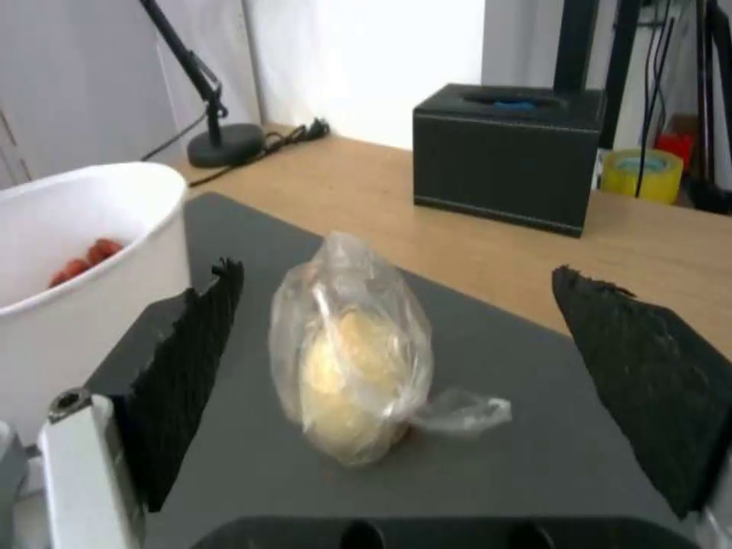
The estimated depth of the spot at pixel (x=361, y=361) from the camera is 21.2 cm.
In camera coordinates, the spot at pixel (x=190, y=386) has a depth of 8.9 cm.
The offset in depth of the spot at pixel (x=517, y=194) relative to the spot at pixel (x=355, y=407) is 20.8 cm.
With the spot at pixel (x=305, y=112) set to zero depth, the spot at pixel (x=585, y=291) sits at -70.2 cm.
